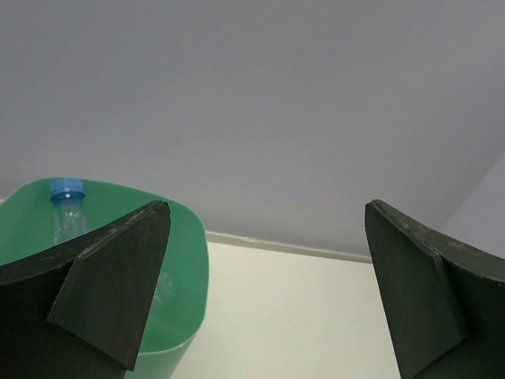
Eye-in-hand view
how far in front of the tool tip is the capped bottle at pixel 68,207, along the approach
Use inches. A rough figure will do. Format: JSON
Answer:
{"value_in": 5}
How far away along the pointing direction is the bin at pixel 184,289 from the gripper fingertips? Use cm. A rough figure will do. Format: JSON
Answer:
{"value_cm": 7}
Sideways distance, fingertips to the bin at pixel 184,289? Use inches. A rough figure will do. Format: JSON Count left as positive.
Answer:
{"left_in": 4}
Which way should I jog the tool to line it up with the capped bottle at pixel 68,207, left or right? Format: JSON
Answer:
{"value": "left"}
